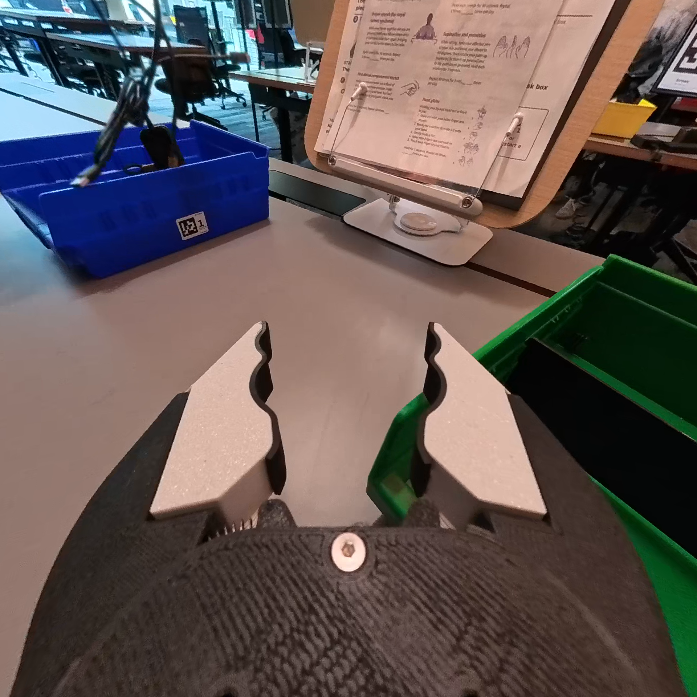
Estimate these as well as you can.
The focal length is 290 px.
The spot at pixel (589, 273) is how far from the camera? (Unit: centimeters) 24.4 centimeters
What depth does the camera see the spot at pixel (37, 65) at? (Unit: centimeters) 377.0 centimeters
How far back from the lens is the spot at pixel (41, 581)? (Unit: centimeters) 16.9 centimeters
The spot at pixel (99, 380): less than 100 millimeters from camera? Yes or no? no
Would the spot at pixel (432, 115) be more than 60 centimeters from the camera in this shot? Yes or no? no
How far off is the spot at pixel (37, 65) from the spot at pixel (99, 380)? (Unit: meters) 6.337 meters
